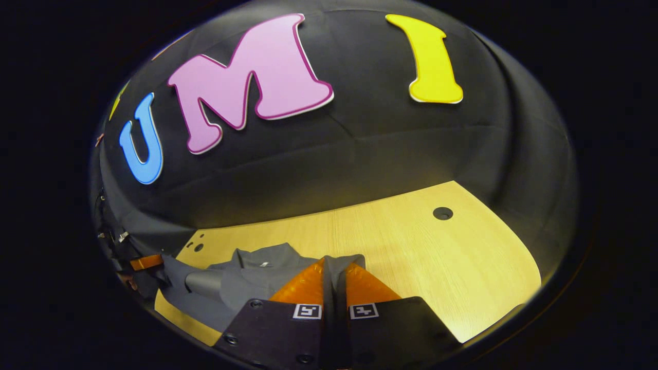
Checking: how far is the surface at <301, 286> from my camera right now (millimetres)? 97
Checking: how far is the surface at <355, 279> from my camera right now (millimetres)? 106
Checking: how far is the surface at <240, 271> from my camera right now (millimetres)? 299
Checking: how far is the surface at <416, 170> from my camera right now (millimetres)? 392
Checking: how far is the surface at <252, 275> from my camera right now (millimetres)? 282
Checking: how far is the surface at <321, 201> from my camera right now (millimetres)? 452
